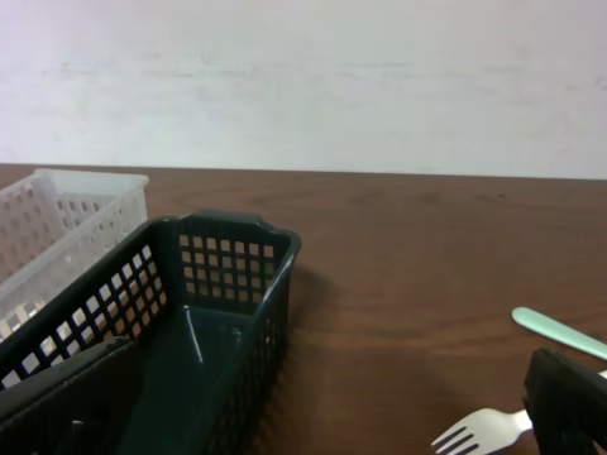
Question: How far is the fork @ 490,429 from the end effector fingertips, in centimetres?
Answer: Approximately 22.0 cm.

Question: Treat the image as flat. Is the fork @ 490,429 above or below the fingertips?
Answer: The fork @ 490,429 appears below the fingertips in the image.

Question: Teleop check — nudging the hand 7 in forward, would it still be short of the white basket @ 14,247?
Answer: yes

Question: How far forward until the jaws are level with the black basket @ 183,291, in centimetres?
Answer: The black basket @ 183,291: 22.0 cm.

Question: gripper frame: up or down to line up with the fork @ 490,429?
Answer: For pointing at the fork @ 490,429, the required vertical shift in gripper coordinates is down.

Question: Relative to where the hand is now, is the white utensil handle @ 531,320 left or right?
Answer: Easy: right.

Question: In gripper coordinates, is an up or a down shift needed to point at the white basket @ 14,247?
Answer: For pointing at the white basket @ 14,247, the required vertical shift in gripper coordinates is down.

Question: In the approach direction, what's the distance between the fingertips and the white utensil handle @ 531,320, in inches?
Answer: Looks like 8.2 in.

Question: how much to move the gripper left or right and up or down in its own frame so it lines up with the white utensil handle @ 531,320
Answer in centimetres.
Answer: You'd move 16.8 cm to the right and 14.4 cm down.

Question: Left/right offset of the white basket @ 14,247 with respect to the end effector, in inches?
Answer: From here, 11.5 in to the left.

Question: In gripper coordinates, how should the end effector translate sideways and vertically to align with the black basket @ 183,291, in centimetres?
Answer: To center the black basket @ 183,291 on the tool axis, the gripper moves 12.5 cm to the left and 12.3 cm down.

